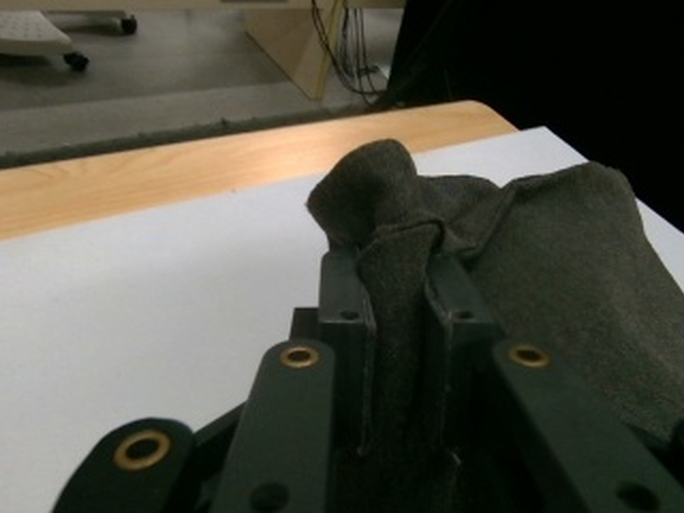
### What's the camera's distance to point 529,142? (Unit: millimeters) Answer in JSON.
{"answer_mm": 521}

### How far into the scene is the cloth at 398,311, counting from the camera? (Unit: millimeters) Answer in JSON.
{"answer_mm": 91}

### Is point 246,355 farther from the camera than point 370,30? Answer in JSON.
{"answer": false}

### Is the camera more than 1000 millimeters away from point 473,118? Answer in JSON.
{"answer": false}

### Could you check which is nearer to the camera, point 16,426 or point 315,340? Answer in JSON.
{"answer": "point 315,340"}

